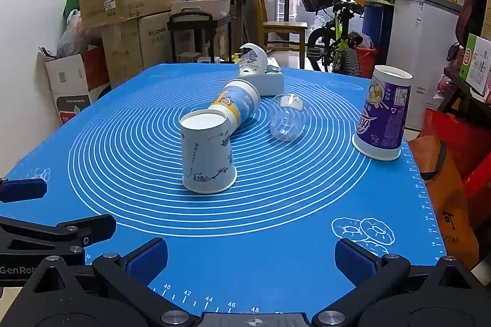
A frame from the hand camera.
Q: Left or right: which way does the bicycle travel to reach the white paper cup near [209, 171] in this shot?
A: Left
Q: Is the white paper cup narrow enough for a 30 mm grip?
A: No
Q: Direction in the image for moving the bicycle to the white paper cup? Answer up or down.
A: Down
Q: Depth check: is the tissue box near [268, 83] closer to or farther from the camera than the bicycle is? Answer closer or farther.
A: Closer
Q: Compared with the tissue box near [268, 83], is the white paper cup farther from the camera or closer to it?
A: Closer
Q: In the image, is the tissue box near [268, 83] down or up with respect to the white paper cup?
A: Up
